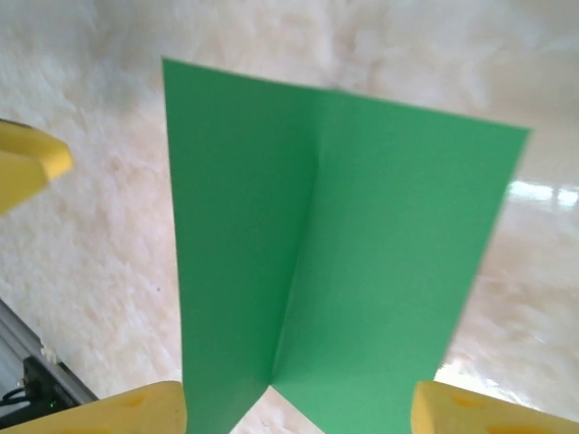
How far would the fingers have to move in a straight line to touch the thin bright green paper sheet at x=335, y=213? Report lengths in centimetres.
13.9 cm, roughly.
